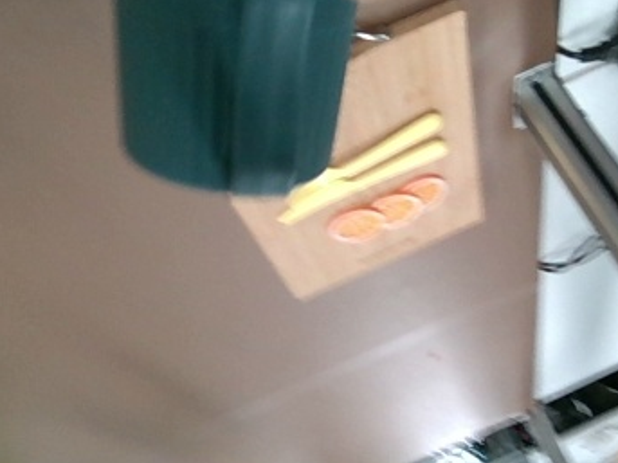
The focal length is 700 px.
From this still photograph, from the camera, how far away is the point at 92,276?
0.684 m

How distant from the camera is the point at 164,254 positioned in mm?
696

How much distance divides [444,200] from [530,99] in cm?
15.3

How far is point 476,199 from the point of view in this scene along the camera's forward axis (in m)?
0.781

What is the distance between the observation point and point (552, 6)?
0.594 m

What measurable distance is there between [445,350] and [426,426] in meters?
0.406

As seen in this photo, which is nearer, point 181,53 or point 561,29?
point 181,53

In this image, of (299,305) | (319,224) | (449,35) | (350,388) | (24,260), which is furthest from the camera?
(350,388)

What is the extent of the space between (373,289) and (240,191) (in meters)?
0.707

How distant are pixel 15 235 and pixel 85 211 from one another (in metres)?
0.060

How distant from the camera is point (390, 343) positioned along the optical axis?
3.495 feet

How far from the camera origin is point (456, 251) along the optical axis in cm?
89.4

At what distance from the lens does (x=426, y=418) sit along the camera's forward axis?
4.776 feet

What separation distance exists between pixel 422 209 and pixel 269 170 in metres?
0.567

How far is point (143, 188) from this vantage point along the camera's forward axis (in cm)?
61.2

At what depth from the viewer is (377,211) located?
0.722 m

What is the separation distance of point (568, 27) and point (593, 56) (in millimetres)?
44

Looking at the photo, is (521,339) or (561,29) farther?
(521,339)

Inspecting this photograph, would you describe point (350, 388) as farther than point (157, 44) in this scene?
Yes

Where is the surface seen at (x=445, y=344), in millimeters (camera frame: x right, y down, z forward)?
(230, 191, 1153)

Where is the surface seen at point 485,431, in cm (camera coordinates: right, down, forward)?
(44.7, 50.7, 172.2)

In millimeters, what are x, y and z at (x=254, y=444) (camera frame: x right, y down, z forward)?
(-93, 370, 1211)

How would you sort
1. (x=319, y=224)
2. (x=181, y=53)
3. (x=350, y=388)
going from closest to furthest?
1. (x=181, y=53)
2. (x=319, y=224)
3. (x=350, y=388)
